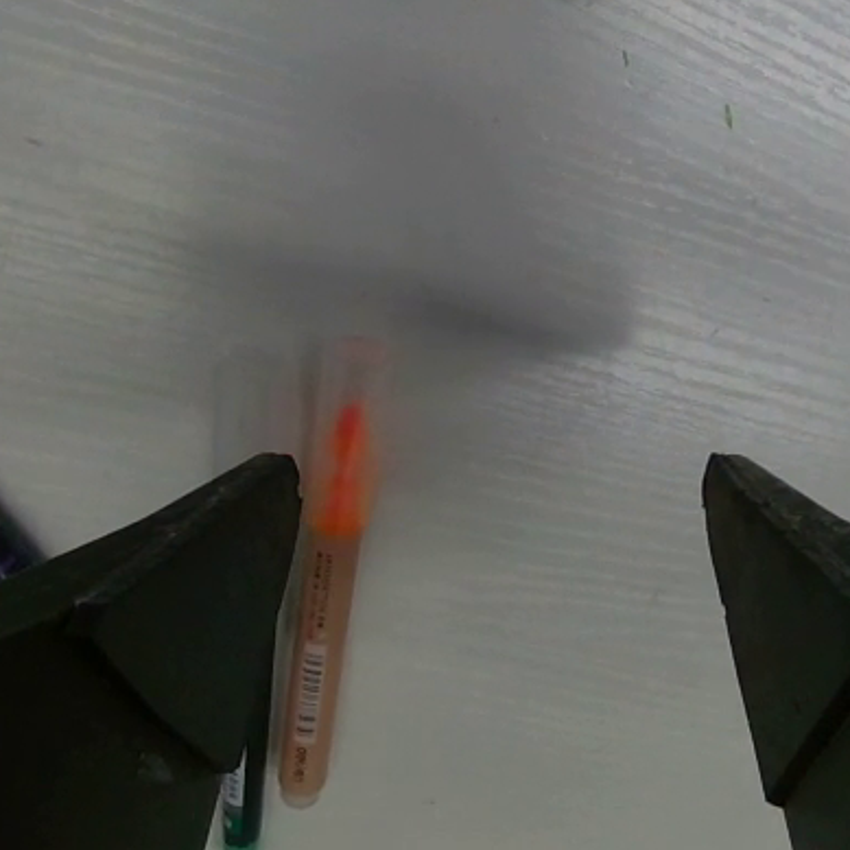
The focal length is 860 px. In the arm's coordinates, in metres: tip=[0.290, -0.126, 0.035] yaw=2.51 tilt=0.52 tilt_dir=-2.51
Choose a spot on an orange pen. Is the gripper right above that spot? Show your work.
Orange pen: pixel (355, 366)
Going straight down, the gripper lands at: (482, 410)
Offset right in the picture ≈ -0.025 m
Offset up in the picture ≈ 0.012 m
Picture right, in the arm's axes = (cos(yaw), sin(yaw)) = (cos(2.51), sin(2.51)) = (-0.807, 0.590)
Picture up, in the arm's axes = (-sin(yaw), cos(yaw)) = (-0.590, -0.807)
Move = offset right · picture right + offset up · picture up = -0.025 · (-0.807, 0.590) + 0.012 · (-0.590, -0.807) = (0.013, -0.024) m
New position = tip + move = (0.290, -0.126) + (0.013, -0.024) = (0.303, -0.150) m
Length of the move = √(0.013² + (-0.024)²) = 0.027 m
Lined up (within 0.02 m)? 0.027 ≥ 0.02, so no
